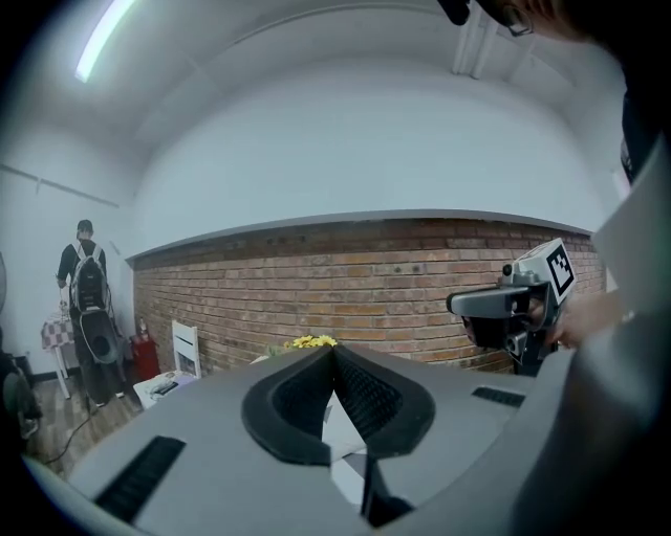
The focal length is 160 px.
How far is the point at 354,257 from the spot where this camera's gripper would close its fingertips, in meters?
0.624

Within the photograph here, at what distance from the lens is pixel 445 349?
0.598 m

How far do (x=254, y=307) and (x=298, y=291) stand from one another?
27.7 cm

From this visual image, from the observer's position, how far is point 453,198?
523 mm

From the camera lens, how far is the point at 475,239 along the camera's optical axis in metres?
0.611

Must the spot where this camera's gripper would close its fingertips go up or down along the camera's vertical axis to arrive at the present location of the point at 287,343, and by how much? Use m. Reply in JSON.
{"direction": "down", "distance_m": 0.276}

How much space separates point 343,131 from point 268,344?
3.812ft

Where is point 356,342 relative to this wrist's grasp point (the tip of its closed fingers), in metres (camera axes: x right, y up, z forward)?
(0.107, -0.288, 0.569)

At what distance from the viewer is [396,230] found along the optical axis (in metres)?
0.690

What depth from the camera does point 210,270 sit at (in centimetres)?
88.1

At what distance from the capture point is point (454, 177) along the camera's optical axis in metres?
0.523

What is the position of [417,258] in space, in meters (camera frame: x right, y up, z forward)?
(0.389, 0.048, 0.662)

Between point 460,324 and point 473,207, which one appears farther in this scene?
point 460,324

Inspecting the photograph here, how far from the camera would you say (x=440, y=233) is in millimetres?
648

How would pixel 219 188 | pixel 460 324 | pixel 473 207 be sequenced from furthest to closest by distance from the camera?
pixel 219 188 > pixel 460 324 > pixel 473 207

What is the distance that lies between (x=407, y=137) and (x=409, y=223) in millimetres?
418

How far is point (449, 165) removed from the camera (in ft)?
1.736

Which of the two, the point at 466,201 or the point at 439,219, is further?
the point at 439,219

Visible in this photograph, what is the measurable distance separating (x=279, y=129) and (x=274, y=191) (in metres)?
0.448

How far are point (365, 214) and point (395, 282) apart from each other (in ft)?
1.066

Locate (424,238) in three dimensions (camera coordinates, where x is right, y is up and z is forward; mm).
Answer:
(427, 142, 663)

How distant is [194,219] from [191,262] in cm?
34.7

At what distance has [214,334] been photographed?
0.835 meters

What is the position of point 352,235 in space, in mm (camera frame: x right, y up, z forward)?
(98, 159, 727)

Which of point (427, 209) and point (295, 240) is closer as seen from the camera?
point (427, 209)

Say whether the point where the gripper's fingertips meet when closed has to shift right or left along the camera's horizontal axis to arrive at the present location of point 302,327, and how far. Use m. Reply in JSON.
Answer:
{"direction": "left", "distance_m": 0.151}

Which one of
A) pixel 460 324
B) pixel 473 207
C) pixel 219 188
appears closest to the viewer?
pixel 473 207
